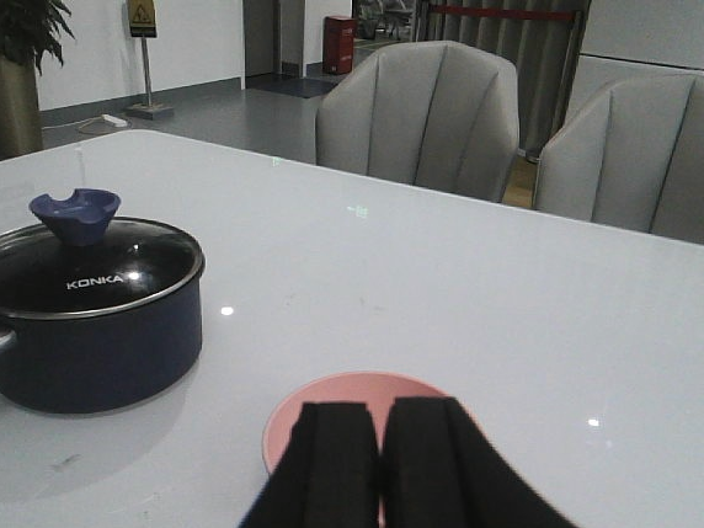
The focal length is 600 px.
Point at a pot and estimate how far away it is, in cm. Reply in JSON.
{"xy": [89, 316], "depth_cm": 40.5}
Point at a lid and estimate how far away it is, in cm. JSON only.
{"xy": [31, 276], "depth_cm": 43.4}
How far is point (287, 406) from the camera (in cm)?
39.0
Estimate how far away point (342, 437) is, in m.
0.100
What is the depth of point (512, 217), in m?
0.886
